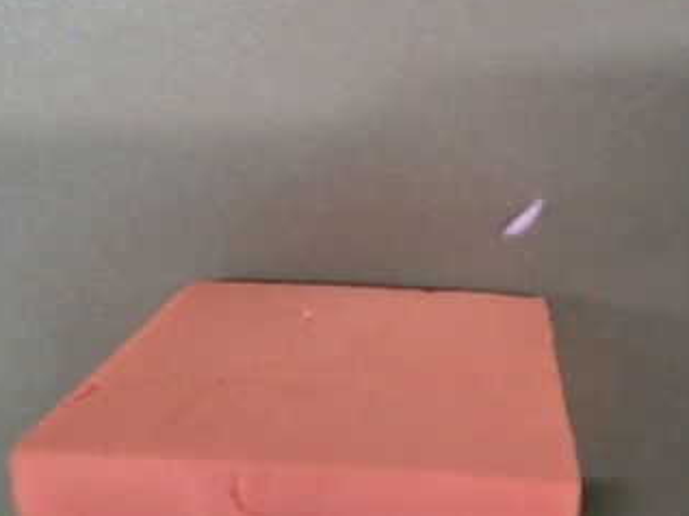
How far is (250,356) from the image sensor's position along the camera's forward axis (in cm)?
12.0

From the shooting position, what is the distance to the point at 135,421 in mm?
103

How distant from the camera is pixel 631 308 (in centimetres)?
14.1

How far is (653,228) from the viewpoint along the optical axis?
136 millimetres

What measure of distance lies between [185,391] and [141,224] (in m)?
0.048

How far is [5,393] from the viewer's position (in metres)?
0.162

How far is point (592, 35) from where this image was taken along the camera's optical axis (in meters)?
0.129

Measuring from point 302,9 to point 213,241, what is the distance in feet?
0.140

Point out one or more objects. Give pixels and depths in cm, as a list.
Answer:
- orange block (306, 493): 9.3 cm

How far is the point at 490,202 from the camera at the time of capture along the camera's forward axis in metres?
0.139

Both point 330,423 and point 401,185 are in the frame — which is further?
point 401,185

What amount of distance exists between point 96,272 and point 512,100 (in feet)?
0.258

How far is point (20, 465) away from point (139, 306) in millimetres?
58

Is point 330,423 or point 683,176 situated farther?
point 683,176

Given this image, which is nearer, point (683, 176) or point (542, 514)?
point (542, 514)

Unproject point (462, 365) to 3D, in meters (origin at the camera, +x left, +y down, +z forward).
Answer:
(-0.016, 0.015, 0.116)

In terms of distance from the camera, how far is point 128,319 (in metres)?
0.154

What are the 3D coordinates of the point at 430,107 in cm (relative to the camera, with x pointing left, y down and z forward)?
(-1.4, -2.5, 13.6)
